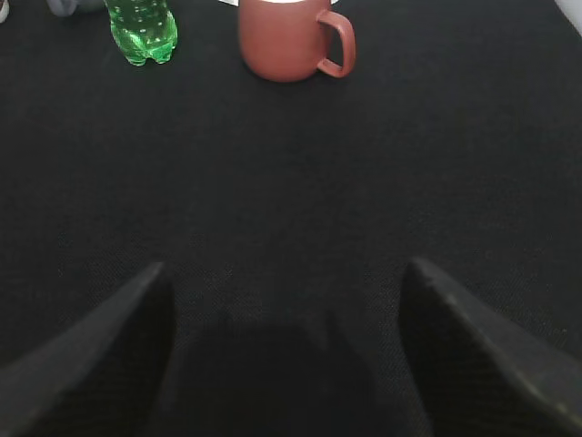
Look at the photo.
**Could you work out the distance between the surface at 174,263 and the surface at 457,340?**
17.9 cm

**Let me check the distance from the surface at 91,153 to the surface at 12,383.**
24.5 cm

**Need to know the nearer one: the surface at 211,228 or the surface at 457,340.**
the surface at 457,340

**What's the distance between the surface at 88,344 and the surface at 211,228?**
17.4 cm

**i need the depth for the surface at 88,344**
7.8 cm

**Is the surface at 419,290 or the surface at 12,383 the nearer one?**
the surface at 12,383

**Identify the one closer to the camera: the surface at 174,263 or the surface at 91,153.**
the surface at 174,263

